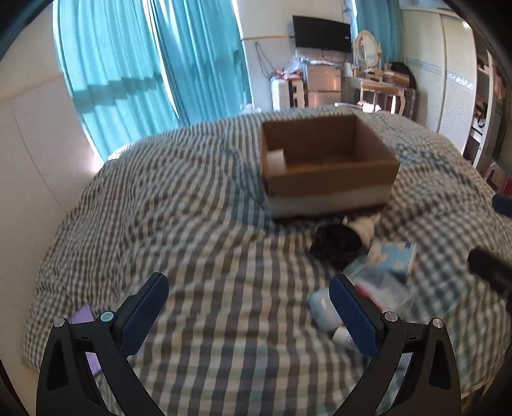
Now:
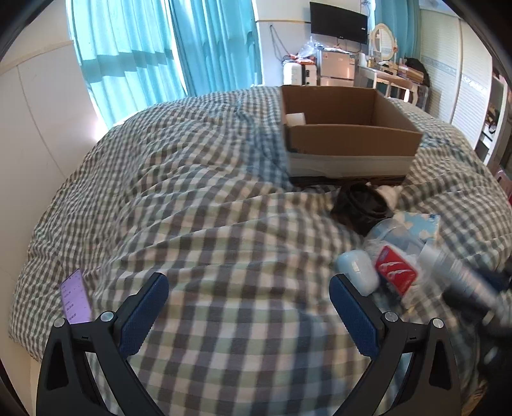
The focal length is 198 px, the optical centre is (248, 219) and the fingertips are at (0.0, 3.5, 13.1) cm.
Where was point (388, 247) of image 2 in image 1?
[359, 284]
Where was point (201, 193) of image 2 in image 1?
[189, 249]
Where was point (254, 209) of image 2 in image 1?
[235, 261]
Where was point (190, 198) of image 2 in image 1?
[181, 254]
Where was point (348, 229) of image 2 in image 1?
[324, 265]
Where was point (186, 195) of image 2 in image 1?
[177, 251]
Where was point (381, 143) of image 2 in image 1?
[357, 179]
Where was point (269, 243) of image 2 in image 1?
[246, 292]
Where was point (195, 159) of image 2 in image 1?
[184, 210]
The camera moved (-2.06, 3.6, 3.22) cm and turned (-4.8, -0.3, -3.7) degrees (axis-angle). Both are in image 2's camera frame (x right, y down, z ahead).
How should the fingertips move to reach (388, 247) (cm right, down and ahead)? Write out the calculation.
Match in image 1: (359, 284)
Lens distortion: too large to triangulate
Depth ≈ 15.8 cm
Right of the camera ≈ 13.9 cm
Down from the camera ≈ 2.8 cm
Offset = (right, down, depth) - fingertips = (13.9, 2.8, 15.8) - (0.0, 3.5, 13.1) = (13.9, -0.7, 2.7) cm
Between the fingers? no
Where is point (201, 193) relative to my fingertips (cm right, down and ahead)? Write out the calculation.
Match in image 1: (189, 249)
Lens distortion: too large to triangulate
Depth ≈ 17.8 cm
Right of the camera ≈ -4.4 cm
Down from the camera ≈ -2.5 cm
Offset = (right, down, depth) - fingertips = (-4.4, -2.5, 17.8) - (0.0, 3.5, 13.1) = (-4.4, -6.0, 4.7) cm
Between the fingers? no
